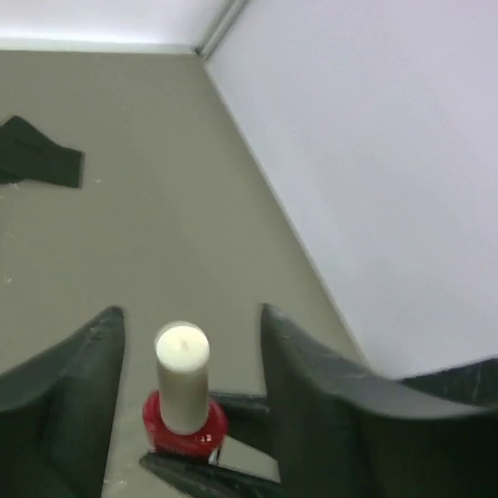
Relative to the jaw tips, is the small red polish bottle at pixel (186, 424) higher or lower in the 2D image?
lower
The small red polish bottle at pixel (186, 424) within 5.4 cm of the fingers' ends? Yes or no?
yes
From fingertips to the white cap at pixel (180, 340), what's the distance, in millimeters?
33
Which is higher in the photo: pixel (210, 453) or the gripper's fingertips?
the gripper's fingertips
